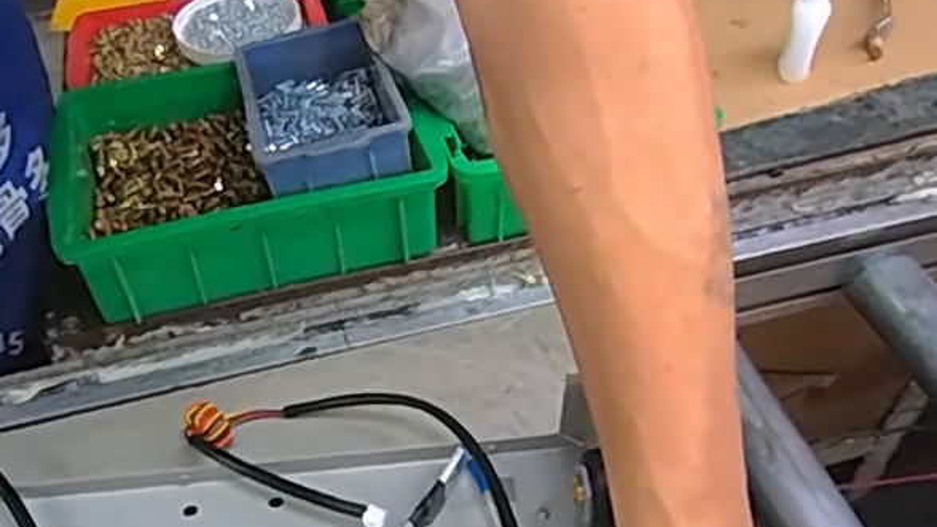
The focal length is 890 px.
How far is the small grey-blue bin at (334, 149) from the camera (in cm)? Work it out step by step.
Endpoints: (245, 122), (400, 91)
Physical span ≈ 10.6 cm
Apparent span = √((400 - 245)² + (122 - 91)²) = 158 px
Depth = focal length · physical span / apparent span = 890 · 10.6 / 158 = 59.7 cm
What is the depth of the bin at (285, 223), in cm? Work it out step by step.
Endpoints: (48, 216), (445, 146)
Physical span ≈ 28.2 cm
Apparent span = √((445 - 48)² + (216 - 146)²) = 403 px
Depth = focal length · physical span / apparent span = 890 · 28.2 / 403 = 62.3 cm
